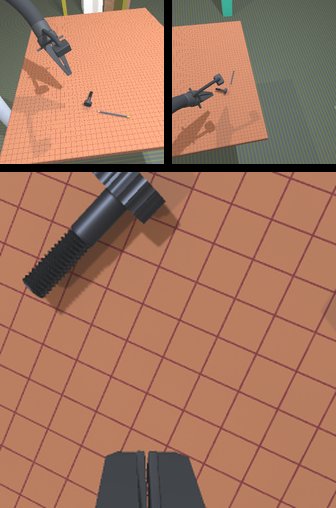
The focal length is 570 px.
distance camera the bolt at (97,219)
Measure in mm.
Depth: 215 millimeters.
What's the z-distance of pixel (85,494) from the camera? Measure in mm.
241 millimeters or so.
Estimate the distance from the camera to pixel (249,355). Measure in mm.
It's roughly 231 millimeters from the lens.
Can you tell how far pixel (256,372) is from the camera? Measure in mm.
Looks like 231 millimeters.
what is distance between the bolt at (97,219) and pixel (249,355)
Measure in mm.
Looks like 80 millimeters.
What is the distance between the camera and pixel (319,503)? Measure in mm.
I'd estimate 230 millimeters.
